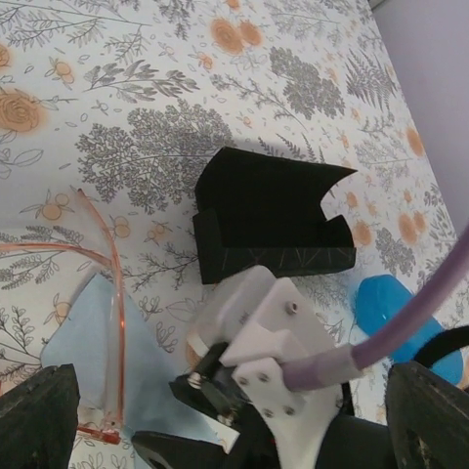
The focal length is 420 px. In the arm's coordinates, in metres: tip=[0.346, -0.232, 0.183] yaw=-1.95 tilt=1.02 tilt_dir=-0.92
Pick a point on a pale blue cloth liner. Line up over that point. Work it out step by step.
Pale blue cloth liner: at (156, 412)
Going straight down, the gripper lands at: (20, 398)
Error right in the picture ≈ 0.082 m
Error up in the picture ≈ -0.007 m
Picture right, in the arm's axes = (cos(yaw), sin(yaw)) = (cos(-1.95), sin(-1.95)) = (-0.370, -0.929)
Picture up, in the arm's axes = (-sin(yaw), cos(yaw)) = (0.929, -0.370)
Move = error right × picture right + error up × picture up = 0.082 × (-0.370, -0.929) + (-0.007) × (0.929, -0.370) = (-0.037, -0.074) m
Goal = tip + move = (0.346, -0.232) + (-0.037, -0.074) = (0.309, -0.306) m
Length of the move = √((-0.037)² + (-0.074)²) = 0.083 m
Lined up already (within 0.02 m)? 0.083 ≥ 0.02, so no
